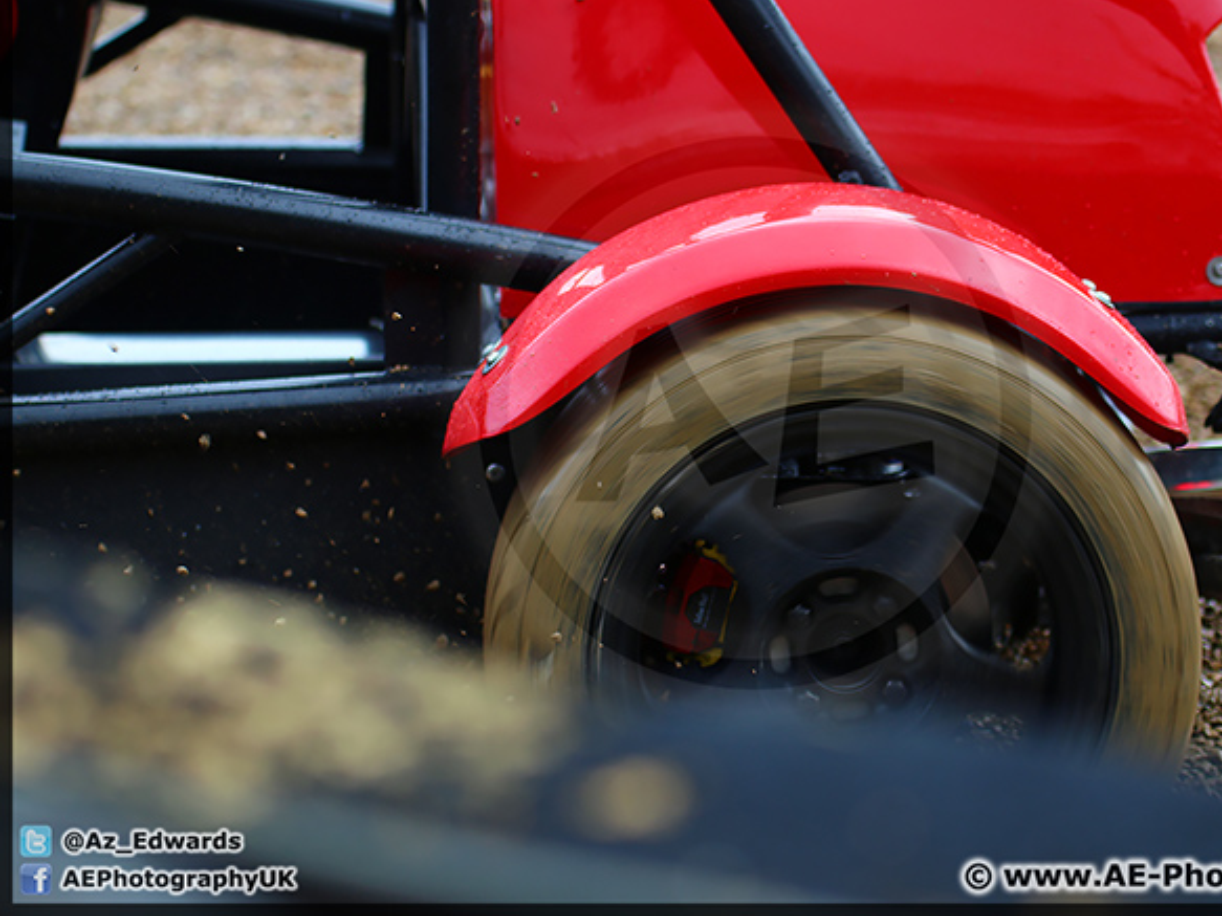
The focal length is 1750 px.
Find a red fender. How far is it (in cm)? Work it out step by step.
Location: (803, 258)
Endpoints: (514, 321), (1118, 315)
Apparent span = √((1118 − 514)² + (321 − 315)²) = 604 px
Physical span ≈ 47.6 cm
Depth = focal length × physical span ÷ apparent span = 1750 × 47.6 ÷ 604 = 137.9 cm
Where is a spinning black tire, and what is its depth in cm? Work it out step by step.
Location: (856, 529)
Endpoints: (516, 491), (1189, 573)
Apparent span = √((1189 − 516)² + (573 − 491)²) = 678 px
Physical span ≈ 55.0 cm
Depth = focal length × physical span ÷ apparent span = 1750 × 55.0 ÷ 678 = 142.0 cm
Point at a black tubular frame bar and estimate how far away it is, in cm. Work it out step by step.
Location: (288, 219)
Endpoints: (15, 177), (585, 252)
Apparent span = √((585 − 15)² + (252 − 177)²) = 575 px
Physical span ≈ 48.0 cm
Depth = focal length × physical span ÷ apparent span = 1750 × 48.0 ÷ 575 = 146.1 cm
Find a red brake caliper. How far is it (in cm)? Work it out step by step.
Location: (699, 606)
Endpoints: (688, 659), (709, 546)
Apparent span = √((709 − 688)² + (659 − 546)²) = 115 px
Physical span ≈ 9.5 cm
Depth = focal length × physical span ÷ apparent span = 1750 × 9.5 ÷ 115 = 144.6 cm
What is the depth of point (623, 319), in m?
1.358
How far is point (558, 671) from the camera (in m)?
1.403
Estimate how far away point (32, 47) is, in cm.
193.1
